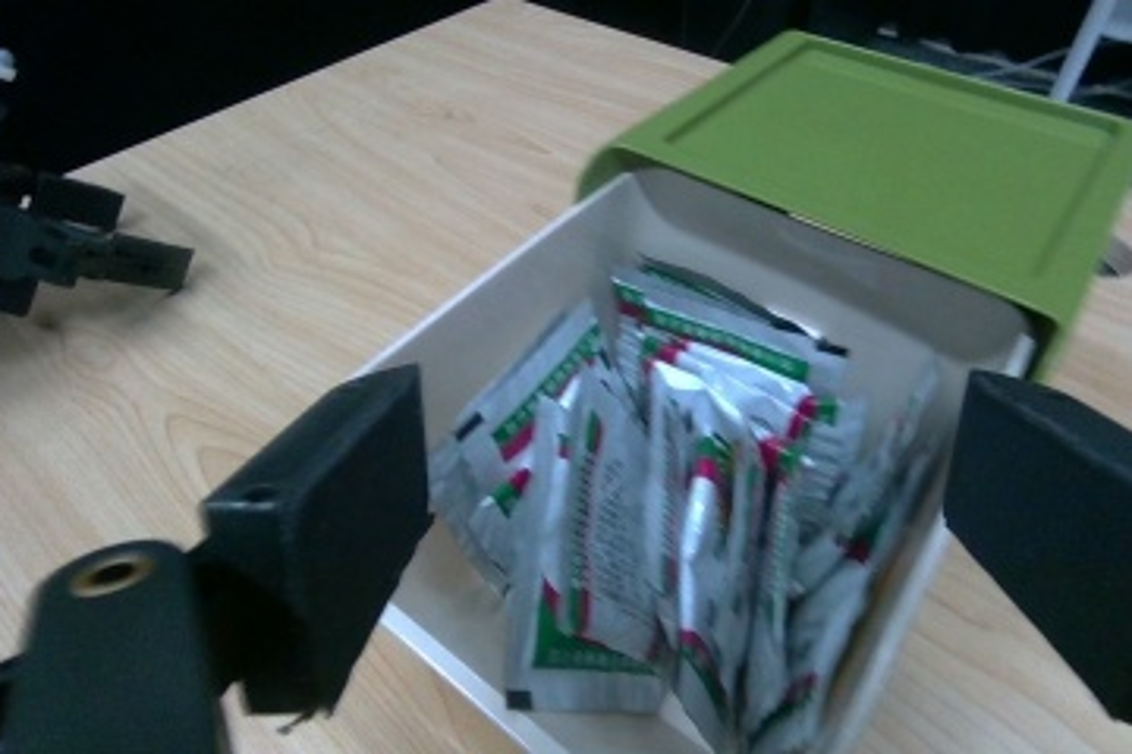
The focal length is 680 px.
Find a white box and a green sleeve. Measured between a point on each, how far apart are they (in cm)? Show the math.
White box: pixel (470, 322), depth ≈ 19.2 cm
Green sleeve: pixel (897, 149), depth ≈ 22.0 cm
Gap in the image plane ≈ 14.5 cm
Depth gap = 22.0 − 19.2 = 2.8 cm
Total distance = √(gap in the image plane² + depth gap²) = √(14.5² + 2.8²) = 14.8 cm
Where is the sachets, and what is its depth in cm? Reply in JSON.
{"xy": [677, 504], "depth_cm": 19.0}
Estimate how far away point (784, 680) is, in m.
0.171
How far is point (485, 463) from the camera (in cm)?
20.0
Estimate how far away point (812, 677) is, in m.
0.165
